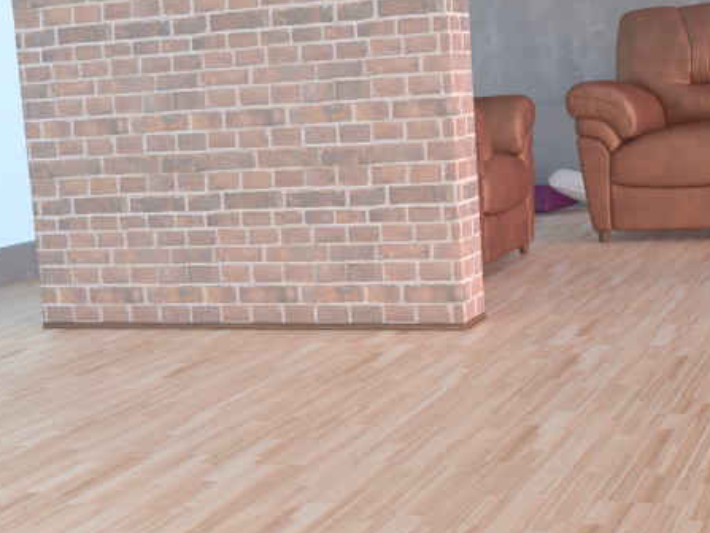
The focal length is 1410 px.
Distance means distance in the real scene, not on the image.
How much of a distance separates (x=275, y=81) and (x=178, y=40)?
1.10ft

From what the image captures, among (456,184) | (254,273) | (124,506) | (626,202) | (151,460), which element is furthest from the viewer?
(626,202)

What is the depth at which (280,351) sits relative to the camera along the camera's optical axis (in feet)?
12.6

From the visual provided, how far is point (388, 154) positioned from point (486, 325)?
56cm

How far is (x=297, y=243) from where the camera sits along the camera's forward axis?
13.6ft

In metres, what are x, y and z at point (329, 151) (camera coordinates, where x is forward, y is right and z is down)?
(4.06, -0.07, -0.33)

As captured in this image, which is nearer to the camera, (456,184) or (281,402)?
(281,402)

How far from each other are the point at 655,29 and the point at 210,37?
9.17 feet

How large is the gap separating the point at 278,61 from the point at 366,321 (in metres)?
0.79

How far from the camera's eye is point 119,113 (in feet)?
14.1

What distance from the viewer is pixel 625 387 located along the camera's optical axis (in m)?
3.14

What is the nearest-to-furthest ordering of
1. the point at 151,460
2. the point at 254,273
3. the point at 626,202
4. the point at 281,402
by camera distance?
1. the point at 151,460
2. the point at 281,402
3. the point at 254,273
4. the point at 626,202

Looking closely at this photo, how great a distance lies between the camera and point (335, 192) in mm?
4076

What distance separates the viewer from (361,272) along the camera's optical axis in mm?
4082

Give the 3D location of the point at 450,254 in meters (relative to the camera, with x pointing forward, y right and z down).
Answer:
(3.97, 0.27, -0.03)

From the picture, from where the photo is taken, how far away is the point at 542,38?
7.48 m

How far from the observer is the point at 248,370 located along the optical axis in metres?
3.62

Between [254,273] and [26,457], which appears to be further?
[254,273]

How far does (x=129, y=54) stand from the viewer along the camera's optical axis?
14.0ft

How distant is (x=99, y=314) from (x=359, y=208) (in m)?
0.96

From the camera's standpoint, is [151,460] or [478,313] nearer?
[151,460]

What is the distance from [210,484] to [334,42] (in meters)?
1.78

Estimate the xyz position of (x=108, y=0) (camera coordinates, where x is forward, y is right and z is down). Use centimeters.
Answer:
(426, -74, -80)
